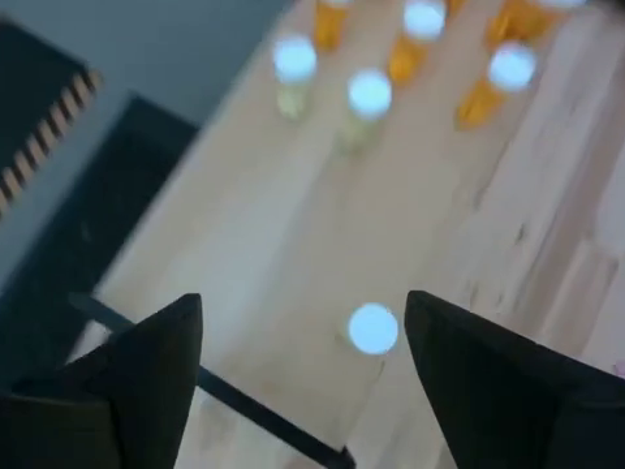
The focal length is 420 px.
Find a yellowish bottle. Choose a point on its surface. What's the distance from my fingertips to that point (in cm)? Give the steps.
Where the fingertips would meet: at (305, 312), depth ~ 11.0 cm
Yellowish bottle: at (512, 69), depth ~ 26.1 cm
Ahead = object depth - fingertip depth = 26.1 - 11.0 = 15.1 cm
Right of the fingertips ~ 14.4 cm
Down from the fingertips ~ -12.5 cm
Distance = sqrt(ahead**2 + right**2 + down**2) = sqrt(15.1**2 + 14.4**2 + (-12.5)**2) = 24.3 cm
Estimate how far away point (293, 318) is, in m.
0.289
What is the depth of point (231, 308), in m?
0.291
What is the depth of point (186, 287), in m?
0.294
